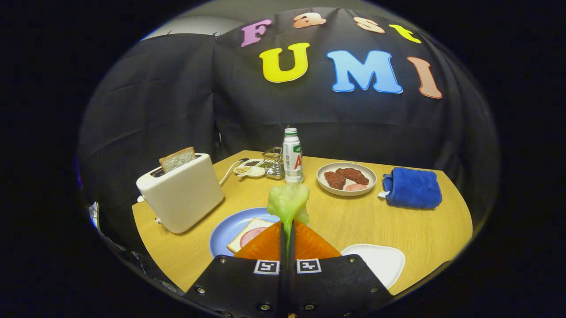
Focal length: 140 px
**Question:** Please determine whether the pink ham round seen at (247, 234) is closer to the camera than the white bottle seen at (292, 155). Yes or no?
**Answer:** yes

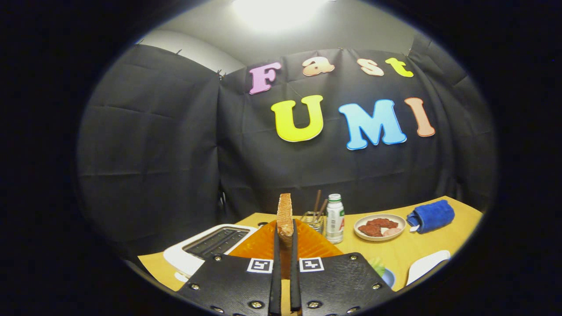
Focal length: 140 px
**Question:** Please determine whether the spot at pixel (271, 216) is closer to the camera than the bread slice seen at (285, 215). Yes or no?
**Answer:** no

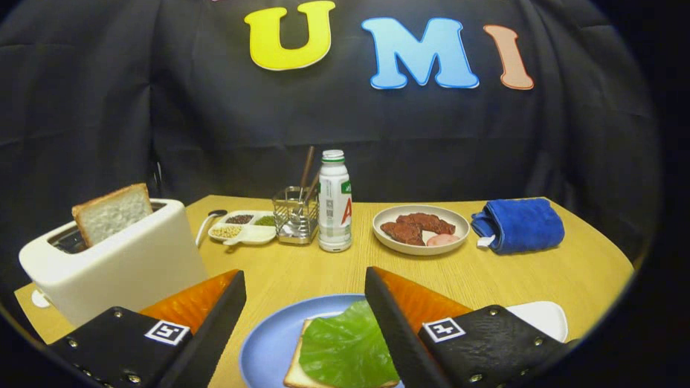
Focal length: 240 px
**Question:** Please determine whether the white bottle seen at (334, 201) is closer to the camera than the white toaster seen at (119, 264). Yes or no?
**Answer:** no

